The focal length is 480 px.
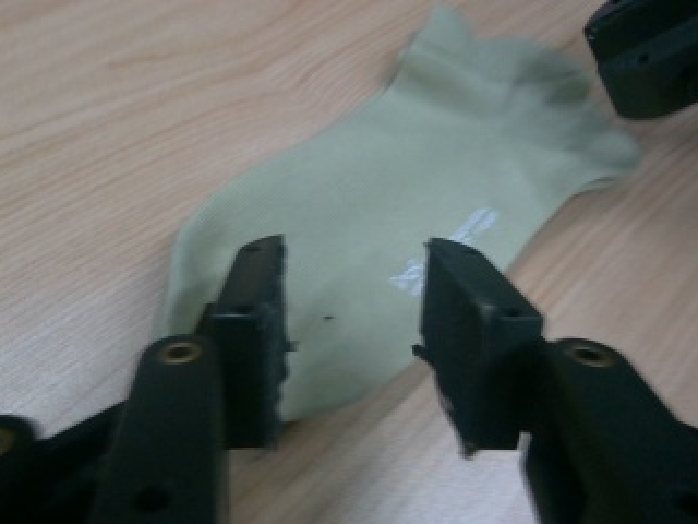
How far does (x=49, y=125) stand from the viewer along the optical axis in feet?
0.52

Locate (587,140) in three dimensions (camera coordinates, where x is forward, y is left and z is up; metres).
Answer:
(0.200, -0.097, 0.049)

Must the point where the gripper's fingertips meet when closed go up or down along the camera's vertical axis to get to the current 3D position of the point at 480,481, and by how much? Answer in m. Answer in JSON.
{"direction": "down", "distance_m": 0.054}

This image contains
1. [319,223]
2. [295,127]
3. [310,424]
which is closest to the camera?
[310,424]

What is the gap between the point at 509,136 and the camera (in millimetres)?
191

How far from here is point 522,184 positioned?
0.594ft

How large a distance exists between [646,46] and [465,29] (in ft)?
0.27

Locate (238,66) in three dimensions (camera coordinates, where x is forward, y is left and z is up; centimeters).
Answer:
(18.8, 4.5, 7.9)

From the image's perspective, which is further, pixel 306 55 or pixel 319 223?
pixel 306 55

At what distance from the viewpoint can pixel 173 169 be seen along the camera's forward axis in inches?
6.30

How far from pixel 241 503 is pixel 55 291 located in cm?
8.1

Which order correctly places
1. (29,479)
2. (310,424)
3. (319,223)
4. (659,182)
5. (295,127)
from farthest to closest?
(659,182)
(295,127)
(319,223)
(310,424)
(29,479)

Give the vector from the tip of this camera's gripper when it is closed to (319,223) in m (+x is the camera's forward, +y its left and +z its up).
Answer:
(0.038, 0.010, 0.020)

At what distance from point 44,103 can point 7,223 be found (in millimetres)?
50

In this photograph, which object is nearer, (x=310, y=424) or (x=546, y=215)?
(x=310, y=424)

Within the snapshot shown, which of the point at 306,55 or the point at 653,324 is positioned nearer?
the point at 653,324

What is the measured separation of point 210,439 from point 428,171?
0.14 m

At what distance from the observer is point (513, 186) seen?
17.9 cm

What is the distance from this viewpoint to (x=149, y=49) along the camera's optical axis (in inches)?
7.20

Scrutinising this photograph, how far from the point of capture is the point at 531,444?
0.231 feet

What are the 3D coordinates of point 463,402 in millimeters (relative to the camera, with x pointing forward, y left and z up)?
(75, -18, -22)

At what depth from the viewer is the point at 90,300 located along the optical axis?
13.4cm

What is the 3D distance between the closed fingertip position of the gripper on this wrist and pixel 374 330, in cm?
2.8

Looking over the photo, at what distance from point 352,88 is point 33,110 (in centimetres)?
12.0

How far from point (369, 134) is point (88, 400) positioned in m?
0.13

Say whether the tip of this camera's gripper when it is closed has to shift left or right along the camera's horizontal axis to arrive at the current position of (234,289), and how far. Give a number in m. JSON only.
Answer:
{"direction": "left", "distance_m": 0.020}

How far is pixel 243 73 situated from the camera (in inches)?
7.35
